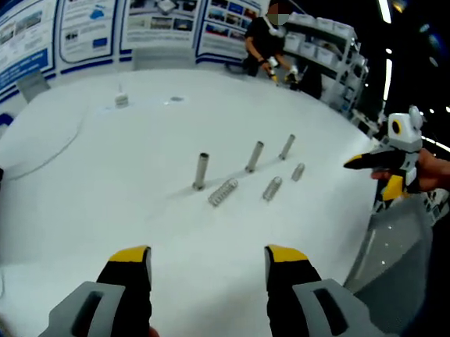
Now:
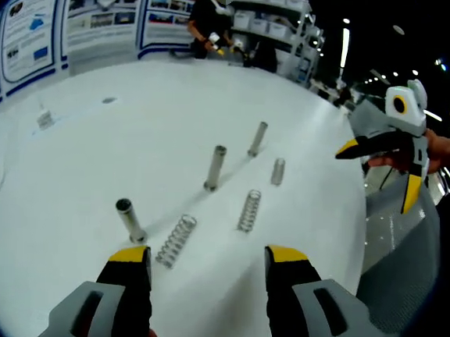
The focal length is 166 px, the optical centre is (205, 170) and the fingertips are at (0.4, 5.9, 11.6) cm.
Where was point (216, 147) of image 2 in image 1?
[257, 142]
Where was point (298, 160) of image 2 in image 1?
[316, 169]
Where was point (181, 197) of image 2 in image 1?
[226, 172]
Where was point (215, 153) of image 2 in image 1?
[257, 145]
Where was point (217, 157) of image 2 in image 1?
[257, 149]
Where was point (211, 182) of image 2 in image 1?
[250, 166]
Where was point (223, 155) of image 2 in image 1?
[261, 148]
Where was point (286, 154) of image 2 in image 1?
[307, 163]
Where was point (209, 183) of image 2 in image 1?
[249, 167]
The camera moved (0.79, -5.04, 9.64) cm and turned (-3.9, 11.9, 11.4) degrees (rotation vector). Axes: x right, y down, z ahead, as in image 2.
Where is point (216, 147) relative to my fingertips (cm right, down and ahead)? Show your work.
Match in image 1: (257, 142)
Lens distortion: too large to triangulate
Depth: about 16.0 cm
Right of the camera = (x - centre x) * depth / focal length = (216 - 205) * 16.0 / 166 = 1.1 cm
Down from the camera = (y - centre y) * depth / focal length = (147 - 170) * 16.0 / 166 = -2.2 cm
Offset = (right, down, depth) - fingertips = (1.1, -2.2, 16.0) - (0.4, 5.9, 11.6) = (0.7, -8.1, 4.4) cm
Is that point where the fingertips would close? no
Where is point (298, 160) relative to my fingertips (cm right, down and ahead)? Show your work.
Match in image 1: (316, 169)
Lens distortion: too large to triangulate
Depth: about 27.8 cm
Right of the camera: about 17.5 cm
Down from the camera: about -2.0 cm
Offset = (right, down, depth) - fingertips = (17.5, -2.0, 27.8) - (0.4, 5.9, 11.6) = (17.1, -7.9, 16.2) cm
Is that point where the fingertips would close? no
